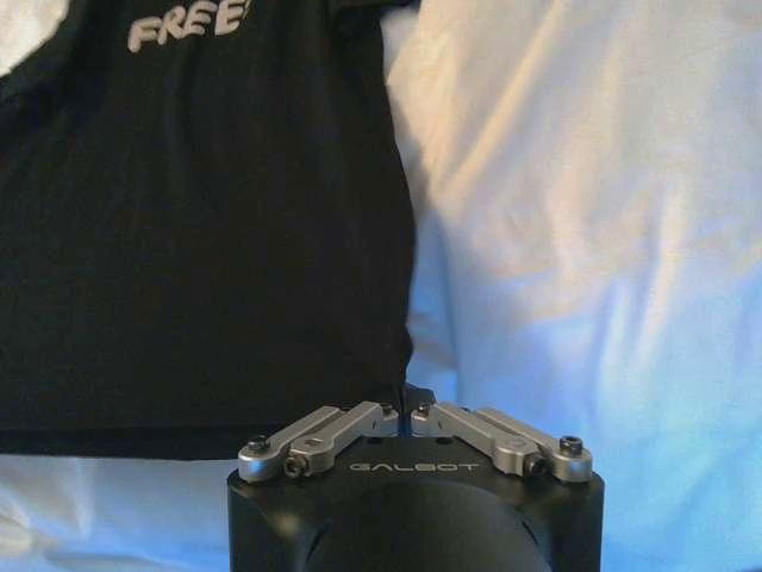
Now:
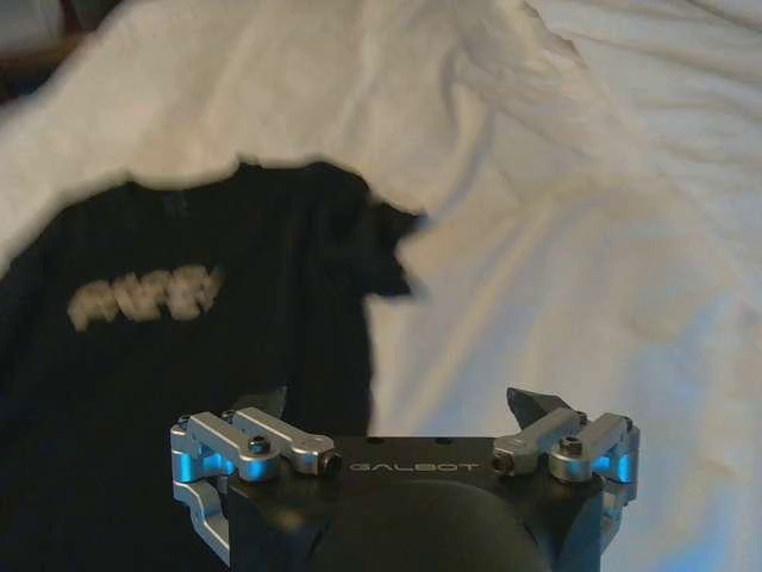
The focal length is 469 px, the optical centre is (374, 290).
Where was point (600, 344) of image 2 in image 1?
[699, 50]
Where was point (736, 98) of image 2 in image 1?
out of view
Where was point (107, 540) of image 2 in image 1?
[190, 320]
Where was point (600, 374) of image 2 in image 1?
[700, 83]
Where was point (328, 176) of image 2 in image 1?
out of view
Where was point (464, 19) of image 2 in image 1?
out of view
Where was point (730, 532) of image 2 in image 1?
out of view
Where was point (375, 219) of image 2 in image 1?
out of view
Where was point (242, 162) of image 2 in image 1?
out of view
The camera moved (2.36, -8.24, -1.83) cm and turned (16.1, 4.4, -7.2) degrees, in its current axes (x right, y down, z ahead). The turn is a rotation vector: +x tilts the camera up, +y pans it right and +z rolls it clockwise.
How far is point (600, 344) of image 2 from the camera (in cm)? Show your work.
Match in image 1: (699, 50)
Lens distortion: small
With the camera's turn undone = (699, 50) rotated by (-16.1, -4.4, 7.2) degrees = (641, 239)
Parallax in y = 239 − 344 = -105 px
Pixels from centre = 239 − 290 = -51 px
Depth = (focal length × move down − pixels from centre × move ahead) ÷ parallax = (469 × (-8.24) − (-51) × (-1.83)) ÷ (-105) = (-3864.56 − 93.33) ÷ (-105) = -3957.89 ÷ (-105) = 37.7 cm
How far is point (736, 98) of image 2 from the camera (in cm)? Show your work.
Match in image 1: out of view, so can't triangulate
Estimated depth ≈ 43.7 cm
